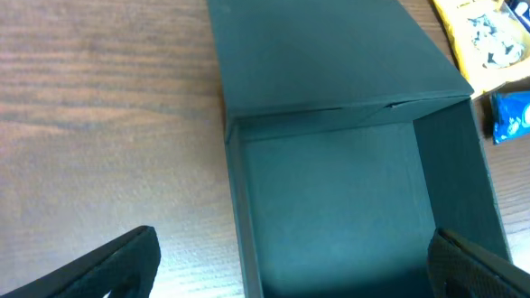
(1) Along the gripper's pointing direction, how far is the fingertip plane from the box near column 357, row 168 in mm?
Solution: 177 millimetres
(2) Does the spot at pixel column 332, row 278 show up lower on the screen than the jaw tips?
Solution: yes
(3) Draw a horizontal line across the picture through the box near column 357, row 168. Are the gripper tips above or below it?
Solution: below
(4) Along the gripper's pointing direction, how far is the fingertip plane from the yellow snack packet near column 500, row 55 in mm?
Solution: 263 millimetres
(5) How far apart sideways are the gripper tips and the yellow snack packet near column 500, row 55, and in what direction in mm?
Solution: right: 234 millimetres
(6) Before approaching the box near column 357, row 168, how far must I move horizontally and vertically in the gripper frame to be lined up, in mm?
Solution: right: 66 millimetres, then down: 82 millimetres
